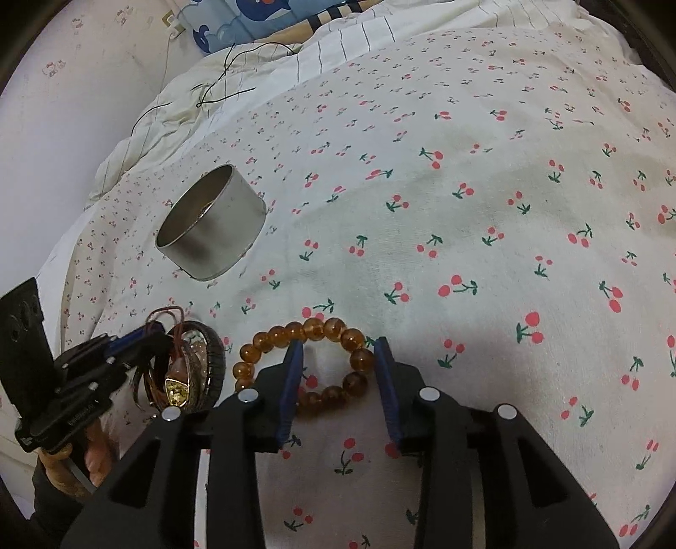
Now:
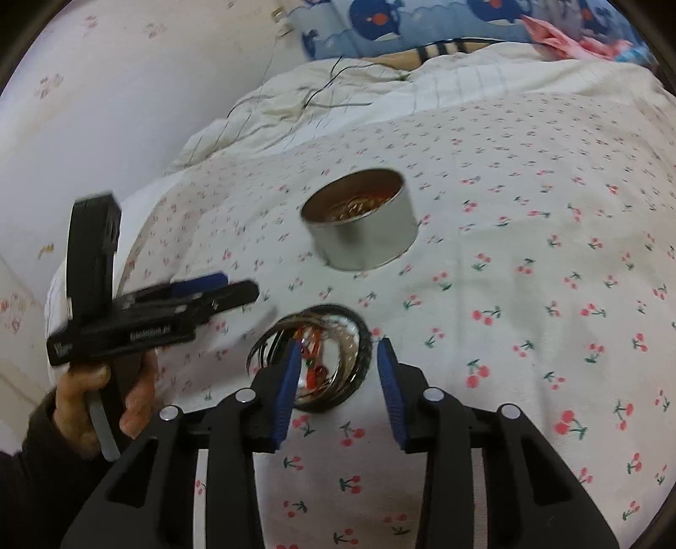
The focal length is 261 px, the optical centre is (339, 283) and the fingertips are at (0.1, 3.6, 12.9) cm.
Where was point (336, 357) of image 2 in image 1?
[190, 373]
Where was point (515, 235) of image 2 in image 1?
[347, 207]
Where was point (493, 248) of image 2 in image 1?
[321, 230]
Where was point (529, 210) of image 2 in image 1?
[370, 171]
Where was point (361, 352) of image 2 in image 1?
[209, 366]
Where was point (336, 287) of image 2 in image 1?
[195, 301]
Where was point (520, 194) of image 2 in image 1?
[367, 151]
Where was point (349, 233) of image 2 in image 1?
[189, 246]
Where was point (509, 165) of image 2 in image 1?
[367, 119]
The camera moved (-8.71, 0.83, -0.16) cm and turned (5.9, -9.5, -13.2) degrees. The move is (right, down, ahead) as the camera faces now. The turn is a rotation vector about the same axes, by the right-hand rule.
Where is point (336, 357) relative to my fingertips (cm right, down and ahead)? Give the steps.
Same point in image 1: (190, 373)
Lens distortion: too large to triangulate
Depth ≈ 17.4 cm
Right of the camera ≈ -0.2 cm
Down from the camera ≈ 5.1 cm
Offset = (right, down, depth) - fingertips = (-0.2, 5.1, 17.4) - (0.1, 3.6, 12.9) = (-0.3, 1.5, 4.5) cm
If I closed now, would that point be between the fingertips? no
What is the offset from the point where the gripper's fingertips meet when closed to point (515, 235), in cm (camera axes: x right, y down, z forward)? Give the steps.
Same point in image 1: (347, 207)
Lens distortion: too large to triangulate
Depth ≈ 15.4 cm
Right of the camera ≈ 12.6 cm
Down from the camera ≈ -3.4 cm
Offset = (right, down, depth) - fingertips = (12.6, -3.4, 15.4) - (0.1, 3.6, 12.9) = (12.5, -7.0, 2.5) cm
If I closed now, would that point be between the fingertips? no
